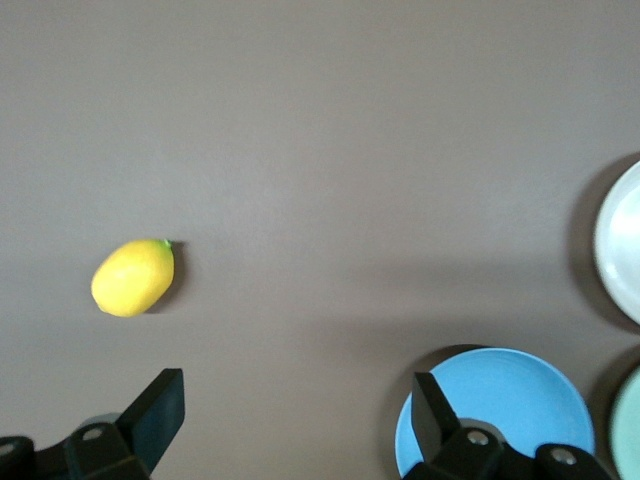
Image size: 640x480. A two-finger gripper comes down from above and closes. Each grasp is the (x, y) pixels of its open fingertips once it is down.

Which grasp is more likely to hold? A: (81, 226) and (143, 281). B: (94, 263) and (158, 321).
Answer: B

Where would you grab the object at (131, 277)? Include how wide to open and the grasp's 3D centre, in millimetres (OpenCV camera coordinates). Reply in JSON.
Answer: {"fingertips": [[110, 249], [169, 303]], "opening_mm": 81, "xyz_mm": [-185, 32, 389]}

